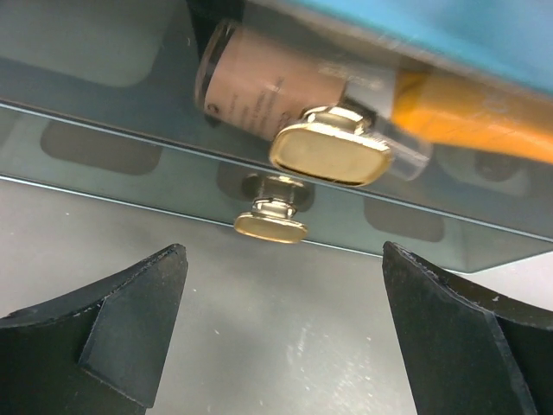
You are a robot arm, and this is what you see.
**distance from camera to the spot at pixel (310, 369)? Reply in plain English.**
7.8 inches, roughly.

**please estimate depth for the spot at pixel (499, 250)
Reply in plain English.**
7.9 inches or so.

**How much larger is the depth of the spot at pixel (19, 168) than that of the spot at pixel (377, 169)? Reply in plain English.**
2.8 inches.

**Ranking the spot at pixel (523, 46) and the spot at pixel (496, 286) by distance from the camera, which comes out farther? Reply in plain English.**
The spot at pixel (496, 286) is further away.

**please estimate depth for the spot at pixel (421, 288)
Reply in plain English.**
That's 4.1 inches.

